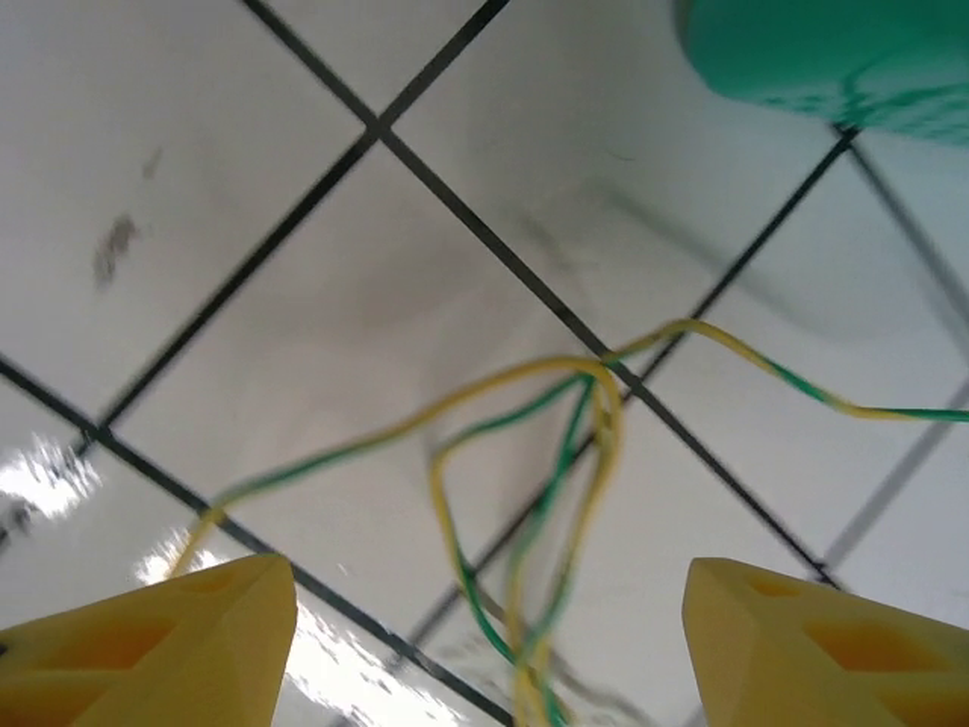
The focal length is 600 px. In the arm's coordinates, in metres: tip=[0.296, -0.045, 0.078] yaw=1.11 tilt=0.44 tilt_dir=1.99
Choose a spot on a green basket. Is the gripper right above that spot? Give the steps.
Green basket: pixel (883, 64)
Where the gripper would land: (413, 461)
Gap right in the image ≈ 0.074 m
Gap up in the image ≈ 0.086 m
Image right, in the arm's axes = (cos(yaw), sin(yaw)) = (cos(1.11), sin(1.11)) = (0.445, 0.896)
Image up, in the arm's axes = (-sin(yaw), cos(yaw)) = (-0.896, 0.445)
Move = gap right × image right + gap up × image up = 0.074 × (0.445, 0.896) + 0.086 × (-0.896, 0.445) = (-0.044, 0.105) m
Goal = tip + move = (0.296, -0.045) + (-0.044, 0.105) = (0.252, 0.060) m
Distance to move = √((-0.044)² + 0.105²) = 0.114 m
Lined up (within 0.02 m)? 0.114 ≥ 0.02, so no
